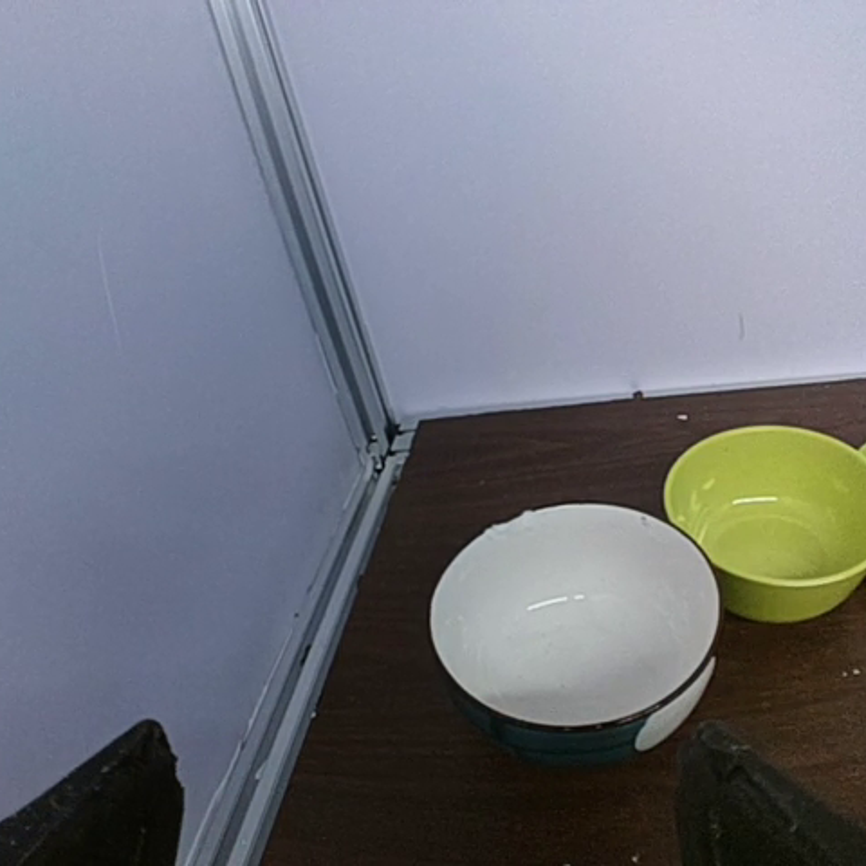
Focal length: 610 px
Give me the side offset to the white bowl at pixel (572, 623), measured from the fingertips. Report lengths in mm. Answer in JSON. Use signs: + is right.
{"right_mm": 66}
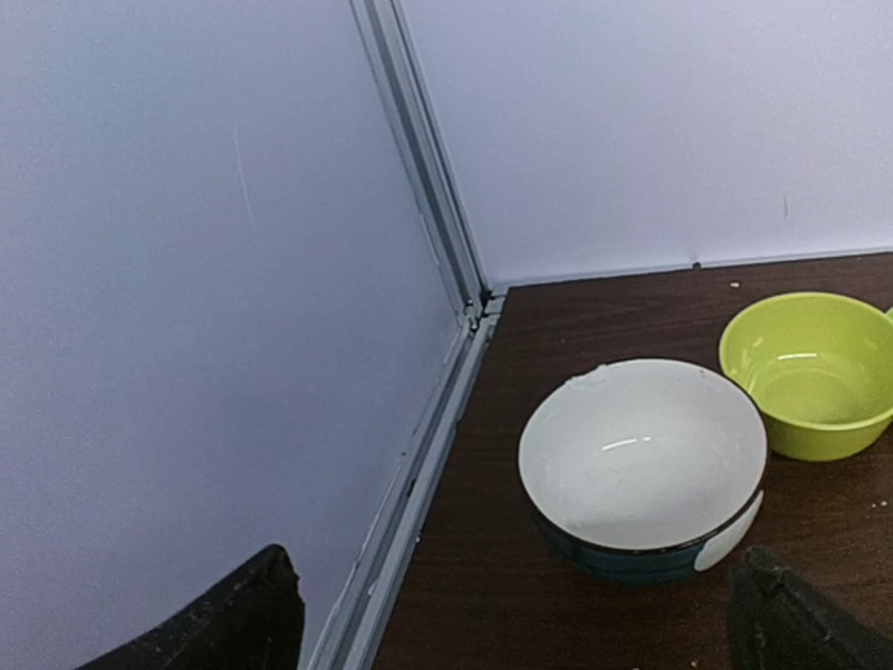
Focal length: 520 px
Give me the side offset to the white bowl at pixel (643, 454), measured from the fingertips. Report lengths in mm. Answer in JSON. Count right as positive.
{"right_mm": 68}
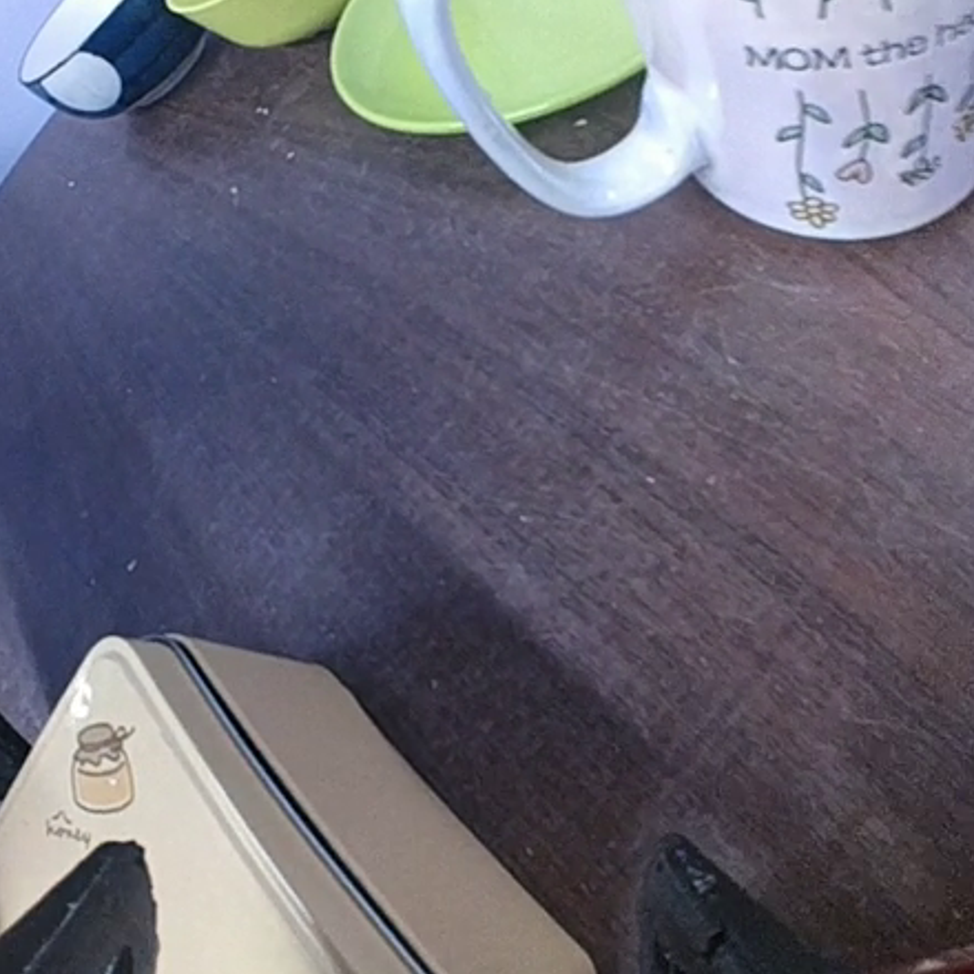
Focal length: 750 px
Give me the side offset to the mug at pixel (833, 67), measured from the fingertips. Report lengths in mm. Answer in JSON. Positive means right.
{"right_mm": 77}
